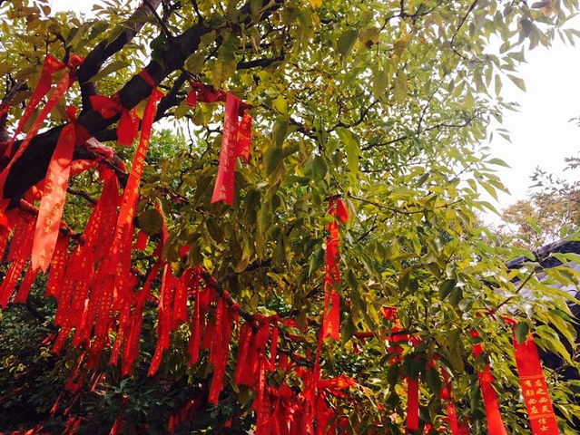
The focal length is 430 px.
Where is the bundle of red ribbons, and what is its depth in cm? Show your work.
Position in the image: (229, 137)
Edge pixels: (221, 91), (232, 203)
Size in the image = √((232 - 221)² + (203 - 91)²) = 113 px
Physical size ≈ 30.4 cm
Depth = focal length × physical size / size in the image = 430 × 30.4 / 113 = 115.7 cm
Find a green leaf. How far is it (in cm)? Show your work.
Position in the image: (350, 148)
Edge pixels: (344, 129), (357, 171)
Size in the image = √((357 - 344)² + (171 - 129)²) = 44 px
Physical size ≈ 11.3 cm
Depth = focal length × physical size / size in the image = 430 × 11.3 / 44 = 110.4 cm
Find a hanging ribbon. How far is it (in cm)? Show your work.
Position in the image: (128, 206)
Edge pixels: (117, 307), (153, 88)
Size in the image = √((153 - 117)² + (307 - 88)²) = 222 px
Physical size ≈ 62.6 cm
Depth = focal length × physical size / size in the image = 430 × 62.6 / 222 = 121.3 cm
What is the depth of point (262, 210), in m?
1.122
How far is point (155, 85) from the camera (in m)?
1.316
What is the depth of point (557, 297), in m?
1.326
